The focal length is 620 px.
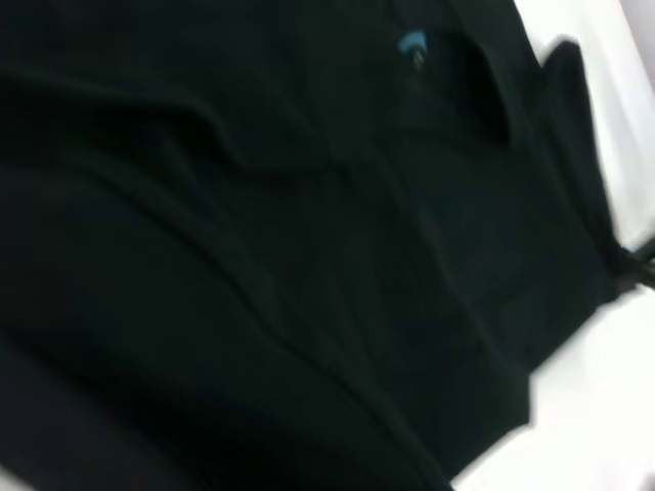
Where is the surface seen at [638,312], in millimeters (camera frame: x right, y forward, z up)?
(267, 530, -53)

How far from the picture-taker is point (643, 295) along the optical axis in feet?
1.801

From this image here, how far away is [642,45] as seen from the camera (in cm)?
81.3

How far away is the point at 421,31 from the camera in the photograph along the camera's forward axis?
0.379m

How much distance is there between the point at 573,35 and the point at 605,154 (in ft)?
0.423

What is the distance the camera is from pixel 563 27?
60.2 centimetres

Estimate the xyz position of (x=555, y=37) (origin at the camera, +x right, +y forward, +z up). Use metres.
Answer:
(0.217, 0.582, 0.196)

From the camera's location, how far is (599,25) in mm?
700

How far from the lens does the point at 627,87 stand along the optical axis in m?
0.710

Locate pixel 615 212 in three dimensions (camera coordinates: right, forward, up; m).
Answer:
(0.262, 0.558, 0.033)

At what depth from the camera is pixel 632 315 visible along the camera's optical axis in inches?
20.55

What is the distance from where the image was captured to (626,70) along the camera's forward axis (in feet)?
2.401

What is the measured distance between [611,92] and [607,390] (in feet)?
1.173

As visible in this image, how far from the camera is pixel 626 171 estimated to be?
619 mm
